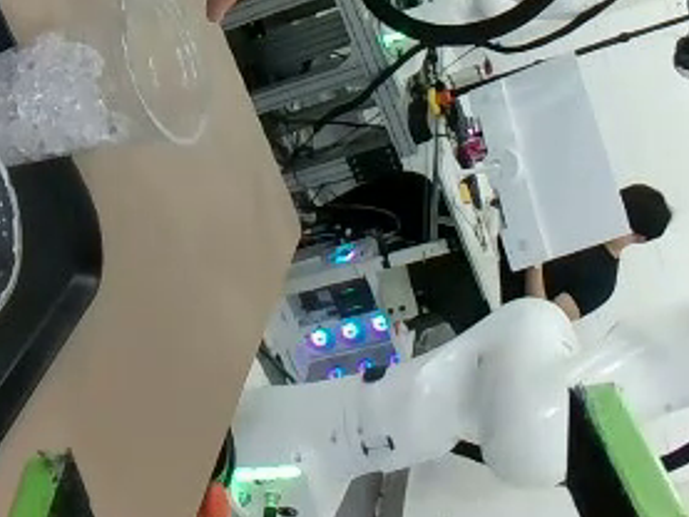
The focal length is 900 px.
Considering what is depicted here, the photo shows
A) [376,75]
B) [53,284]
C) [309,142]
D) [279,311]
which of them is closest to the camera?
[53,284]

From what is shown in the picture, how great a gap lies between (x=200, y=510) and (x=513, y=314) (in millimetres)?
410

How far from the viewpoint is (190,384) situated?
0.723 m

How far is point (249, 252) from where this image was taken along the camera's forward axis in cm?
90.6

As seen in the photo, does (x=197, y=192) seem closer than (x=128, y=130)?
No

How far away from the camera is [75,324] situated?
549mm

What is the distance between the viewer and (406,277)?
3179 millimetres

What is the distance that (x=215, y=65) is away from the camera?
92.6cm

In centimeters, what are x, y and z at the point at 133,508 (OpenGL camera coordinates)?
(-14.6, -17.6, -59.9)

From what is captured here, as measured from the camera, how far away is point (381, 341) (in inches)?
128.85

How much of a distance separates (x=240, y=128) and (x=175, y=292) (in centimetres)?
29.0

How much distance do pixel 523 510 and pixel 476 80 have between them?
1.716 metres

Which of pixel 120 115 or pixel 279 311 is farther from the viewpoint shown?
pixel 279 311

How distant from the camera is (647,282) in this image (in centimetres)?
408.2

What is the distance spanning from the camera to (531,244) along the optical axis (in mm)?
2675

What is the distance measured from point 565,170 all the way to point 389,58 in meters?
0.631

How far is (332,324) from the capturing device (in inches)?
129.43

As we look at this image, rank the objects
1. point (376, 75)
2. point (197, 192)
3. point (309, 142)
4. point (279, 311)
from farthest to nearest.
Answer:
point (279, 311) > point (309, 142) > point (376, 75) > point (197, 192)

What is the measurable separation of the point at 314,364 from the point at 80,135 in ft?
9.640

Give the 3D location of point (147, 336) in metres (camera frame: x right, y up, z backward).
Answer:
(-0.150, -0.061, -0.675)

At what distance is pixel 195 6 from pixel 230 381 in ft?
1.291

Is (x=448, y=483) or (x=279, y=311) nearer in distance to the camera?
(x=279, y=311)

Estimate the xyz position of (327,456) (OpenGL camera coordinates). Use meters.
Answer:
(-0.018, -0.214, -0.955)
